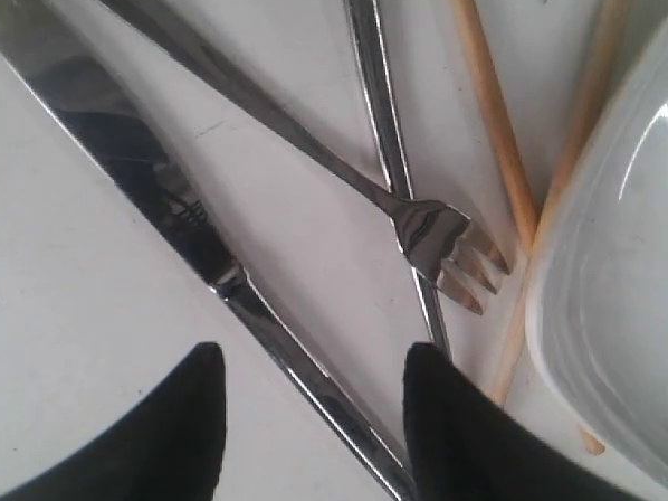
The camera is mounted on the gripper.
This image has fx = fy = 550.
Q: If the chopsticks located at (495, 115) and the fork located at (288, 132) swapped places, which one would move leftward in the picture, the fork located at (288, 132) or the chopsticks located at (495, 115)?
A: the chopsticks
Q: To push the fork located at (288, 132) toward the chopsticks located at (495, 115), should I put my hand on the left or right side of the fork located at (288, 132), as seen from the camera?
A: left
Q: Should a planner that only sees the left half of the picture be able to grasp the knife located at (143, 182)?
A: yes
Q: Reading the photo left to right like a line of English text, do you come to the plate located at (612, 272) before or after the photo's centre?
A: after
